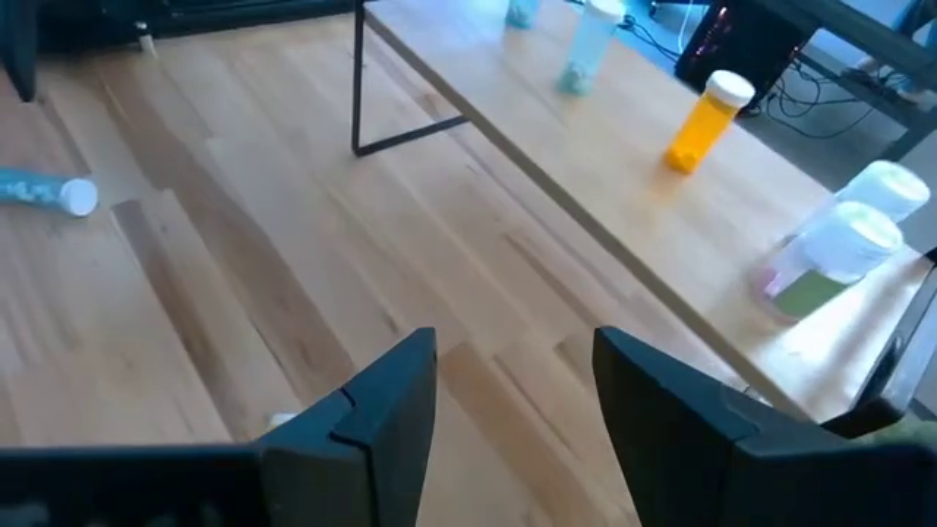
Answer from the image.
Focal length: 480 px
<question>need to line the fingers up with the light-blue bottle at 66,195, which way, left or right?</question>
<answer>left</answer>
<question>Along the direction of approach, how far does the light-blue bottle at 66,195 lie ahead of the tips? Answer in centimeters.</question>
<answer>24.6</answer>
